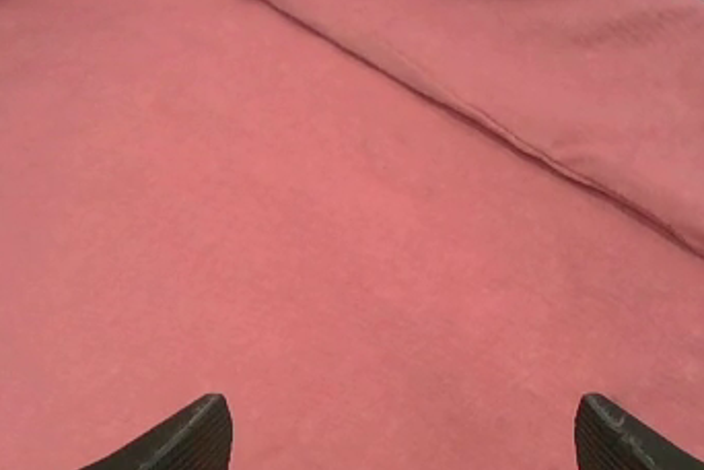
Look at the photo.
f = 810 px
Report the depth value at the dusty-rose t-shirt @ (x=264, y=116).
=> about 31.1 centimeters
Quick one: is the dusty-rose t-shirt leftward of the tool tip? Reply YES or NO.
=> YES
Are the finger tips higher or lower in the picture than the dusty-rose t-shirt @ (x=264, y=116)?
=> lower
